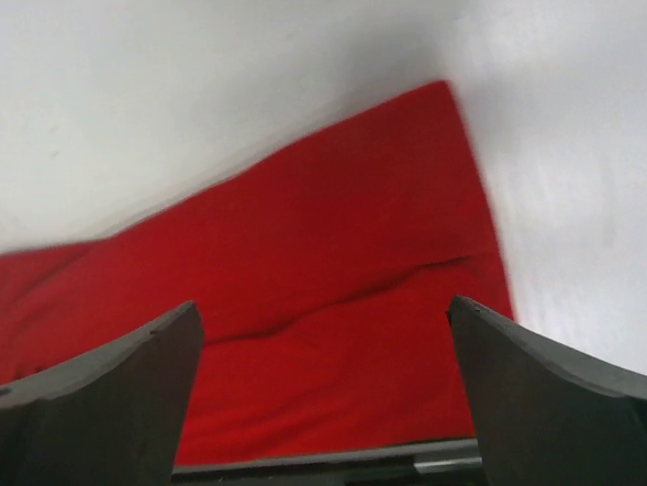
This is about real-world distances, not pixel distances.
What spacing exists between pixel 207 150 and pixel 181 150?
0.050 feet

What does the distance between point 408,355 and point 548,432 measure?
20.4 cm

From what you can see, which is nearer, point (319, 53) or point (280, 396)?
point (319, 53)

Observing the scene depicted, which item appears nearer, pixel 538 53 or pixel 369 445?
pixel 538 53

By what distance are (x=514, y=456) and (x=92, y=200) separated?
0.28m

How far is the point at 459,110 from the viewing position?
20.3 cm

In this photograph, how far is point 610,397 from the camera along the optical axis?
6.3cm

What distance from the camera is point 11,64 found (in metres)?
0.25

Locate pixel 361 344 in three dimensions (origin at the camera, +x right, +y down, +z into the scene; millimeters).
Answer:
(26, 69, 286)

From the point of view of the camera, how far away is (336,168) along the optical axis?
0.749ft

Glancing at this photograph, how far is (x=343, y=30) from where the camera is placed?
19.9 centimetres

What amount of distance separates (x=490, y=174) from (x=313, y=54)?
0.10 metres

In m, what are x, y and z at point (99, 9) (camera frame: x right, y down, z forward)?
(-0.113, -0.118, 0.220)

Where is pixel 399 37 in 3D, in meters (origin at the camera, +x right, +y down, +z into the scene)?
(0.034, -0.093, 0.195)

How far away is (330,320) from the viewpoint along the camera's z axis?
11.01 inches

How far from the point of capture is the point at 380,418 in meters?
0.31

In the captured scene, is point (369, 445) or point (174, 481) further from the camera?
point (174, 481)

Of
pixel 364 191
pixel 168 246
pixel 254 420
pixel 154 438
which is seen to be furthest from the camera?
pixel 254 420

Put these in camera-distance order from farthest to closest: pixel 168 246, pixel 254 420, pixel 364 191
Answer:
pixel 254 420 → pixel 168 246 → pixel 364 191

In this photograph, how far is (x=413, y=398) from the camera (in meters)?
0.30

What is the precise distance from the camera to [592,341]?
24.4 centimetres

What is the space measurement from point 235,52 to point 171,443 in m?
0.18

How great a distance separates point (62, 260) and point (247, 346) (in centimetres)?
15.0
